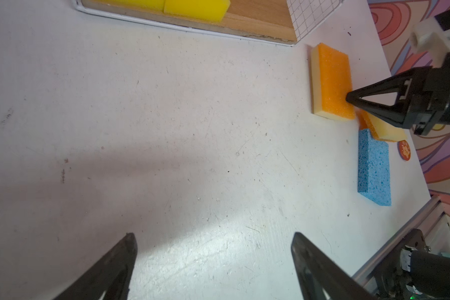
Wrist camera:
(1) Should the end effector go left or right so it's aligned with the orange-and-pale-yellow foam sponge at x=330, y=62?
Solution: Going by the photo, right.
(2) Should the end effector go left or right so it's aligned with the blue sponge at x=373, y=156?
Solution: Going by the photo, right.
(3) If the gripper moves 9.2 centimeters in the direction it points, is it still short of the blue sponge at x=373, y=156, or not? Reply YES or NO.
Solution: YES
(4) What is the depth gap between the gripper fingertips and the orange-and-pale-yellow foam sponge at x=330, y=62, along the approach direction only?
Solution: Roughly 10.2 inches.
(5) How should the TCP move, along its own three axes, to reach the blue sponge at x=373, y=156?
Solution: Move the gripper 11.9 inches right, 2.6 inches down and 8.3 inches forward.
